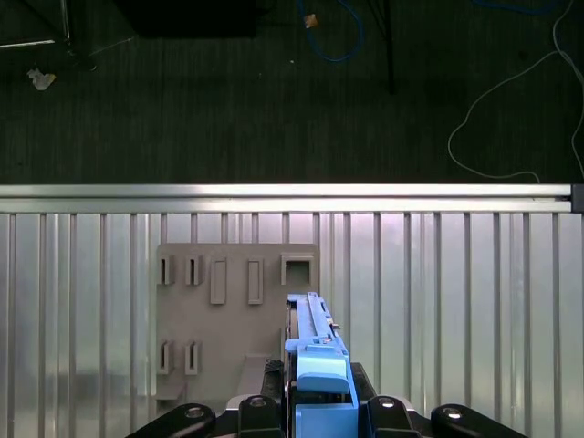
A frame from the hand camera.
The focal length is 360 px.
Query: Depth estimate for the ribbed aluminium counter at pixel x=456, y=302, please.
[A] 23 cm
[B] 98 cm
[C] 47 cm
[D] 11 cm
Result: C
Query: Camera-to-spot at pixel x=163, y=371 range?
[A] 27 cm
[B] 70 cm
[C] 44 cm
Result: C
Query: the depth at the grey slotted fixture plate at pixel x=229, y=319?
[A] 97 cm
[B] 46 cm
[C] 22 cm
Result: B
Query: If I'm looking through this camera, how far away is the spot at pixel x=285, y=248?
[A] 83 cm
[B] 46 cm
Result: B
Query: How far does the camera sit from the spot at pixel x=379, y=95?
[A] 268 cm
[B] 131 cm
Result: B
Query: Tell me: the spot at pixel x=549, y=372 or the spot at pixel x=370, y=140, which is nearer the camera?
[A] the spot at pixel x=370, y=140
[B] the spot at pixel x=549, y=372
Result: B
